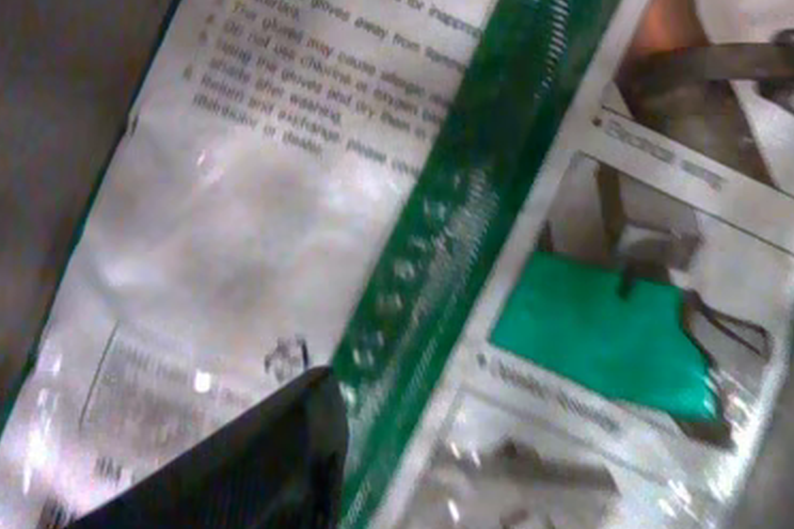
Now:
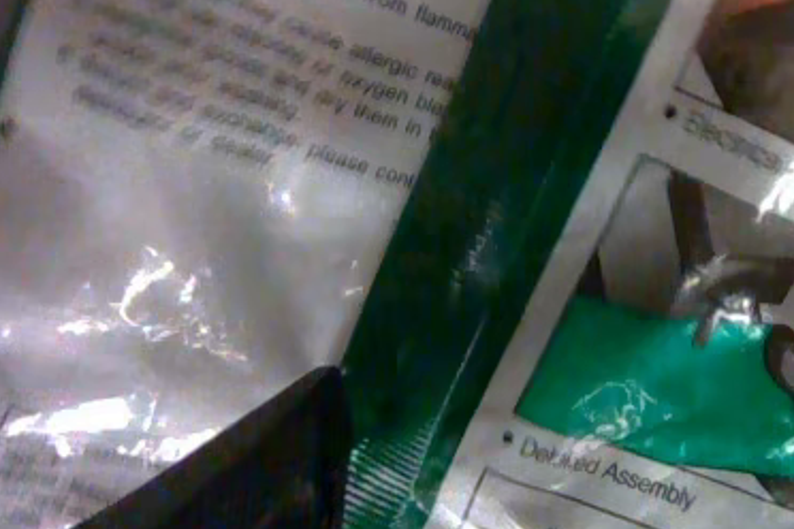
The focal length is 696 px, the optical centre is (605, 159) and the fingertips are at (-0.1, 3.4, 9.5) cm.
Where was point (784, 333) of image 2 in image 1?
[690, 295]
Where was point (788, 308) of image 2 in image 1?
[692, 274]
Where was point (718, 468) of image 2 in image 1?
[640, 403]
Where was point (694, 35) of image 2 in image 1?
[613, 70]
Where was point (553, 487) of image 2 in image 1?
[517, 405]
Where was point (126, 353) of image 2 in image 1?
[208, 288]
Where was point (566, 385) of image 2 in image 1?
[527, 320]
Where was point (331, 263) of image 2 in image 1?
[359, 226]
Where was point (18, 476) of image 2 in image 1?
[115, 380]
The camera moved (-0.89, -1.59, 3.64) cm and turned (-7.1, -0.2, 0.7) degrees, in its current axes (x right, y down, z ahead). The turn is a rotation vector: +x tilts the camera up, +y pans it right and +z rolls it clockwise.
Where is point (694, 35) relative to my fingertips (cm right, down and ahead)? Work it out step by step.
In image 1: (613, 70)
Lens distortion: small
Corrected for the turn = (613, 70) rotated by (7.1, 0.2, -0.7) degrees = (614, -20)
Shift in x = 614 - 694 = -80 px
Pixels from centre = 614 - 605 = 9 px
Depth = (focal length × move right - pixels from centre × move ahead) / shift = (696 × (-0.89) - 9 × 3.64) / (-80) = (-619.44 - 32.76) / (-80) = -652.2 / (-80) = 8.2 cm
Right of the camera = (x - centre x) × depth / focal length = (694 - 605) × 8.2 / 696 = 1.0 cm
Down from the camera = (y - centre y) × depth / focal length = (35 - 159) × 8.2 / 696 = -1.5 cm
From the fingertips = (right, down, depth) - fingertips = (1.0, -1.5, 8.2) - (-0.1, 3.4, 9.5) = (1.1, -4.9, -1.3) cm
Between the fingers? no
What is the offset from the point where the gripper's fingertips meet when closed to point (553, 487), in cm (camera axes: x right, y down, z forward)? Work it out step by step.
In image 1: (517, 405)
Lens distortion: small
Corrected for the turn = (517, 405) rotated by (7.1, 0.2, -0.7) degrees = (525, 313)
Shift in y = 313 - 487 = -174 px
Pixels from centre = 313 - 159 = 154 px
Depth = (focal length × move down - pixels from centre × move ahead) / shift = (696 × (-1.59) - 154 × 3.64) / (-174) = (-1106.64 - 560.56) / (-174) = -1667.2 / (-174) = 9.6 cm
Right of the camera = (x - centre x) × depth / focal length = (553 - 605) × 9.6 / 696 = -0.7 cm
Down from the camera = (y - centre y) × depth / focal length = (487 - 159) × 9.6 / 696 = 4.5 cm
From the fingertips = (right, down, depth) - fingertips = (-0.7, 4.5, 9.6) - (-0.1, 3.4, 9.5) = (-0.6, 1.1, 0.1) cm
Between the fingers? maybe
